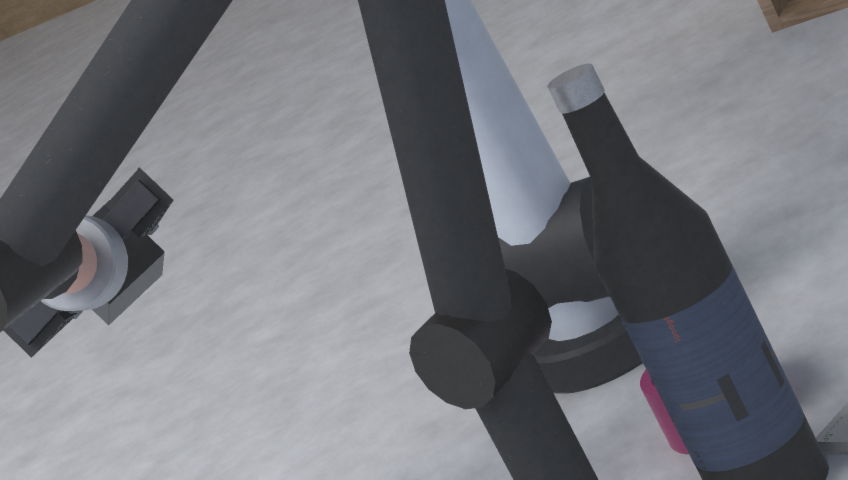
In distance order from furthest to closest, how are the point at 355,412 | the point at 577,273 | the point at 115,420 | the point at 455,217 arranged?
the point at 115,420, the point at 355,412, the point at 577,273, the point at 455,217

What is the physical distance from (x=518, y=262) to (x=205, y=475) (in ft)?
1.339

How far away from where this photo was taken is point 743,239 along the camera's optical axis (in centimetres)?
174.3

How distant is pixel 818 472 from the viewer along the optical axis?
1306mm

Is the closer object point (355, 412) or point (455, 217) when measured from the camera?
point (455, 217)

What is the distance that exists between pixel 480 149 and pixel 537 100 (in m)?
0.890

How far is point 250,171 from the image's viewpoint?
281.9 centimetres

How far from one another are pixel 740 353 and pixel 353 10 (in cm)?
232.0

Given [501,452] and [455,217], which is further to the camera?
[501,452]

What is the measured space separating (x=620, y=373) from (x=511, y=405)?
355mm

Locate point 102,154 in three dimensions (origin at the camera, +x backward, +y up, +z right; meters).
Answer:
(-1.183, 0.048, -0.181)

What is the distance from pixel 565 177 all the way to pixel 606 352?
0.451ft

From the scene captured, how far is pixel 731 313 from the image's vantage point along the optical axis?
1.267 meters

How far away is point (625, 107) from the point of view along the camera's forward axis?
88.61 inches

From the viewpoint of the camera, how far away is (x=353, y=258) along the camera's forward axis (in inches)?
87.68

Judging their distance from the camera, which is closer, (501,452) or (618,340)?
(501,452)

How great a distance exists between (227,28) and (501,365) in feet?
9.223

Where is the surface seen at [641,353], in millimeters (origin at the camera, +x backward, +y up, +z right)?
(-1290, -70, 134)

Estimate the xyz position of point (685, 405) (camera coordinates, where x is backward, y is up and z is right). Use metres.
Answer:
(-1.284, -0.101, 0.160)

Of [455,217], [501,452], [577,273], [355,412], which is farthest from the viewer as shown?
[355,412]

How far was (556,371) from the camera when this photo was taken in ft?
5.300

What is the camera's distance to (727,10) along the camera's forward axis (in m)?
2.406

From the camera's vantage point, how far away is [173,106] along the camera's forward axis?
351.8 cm
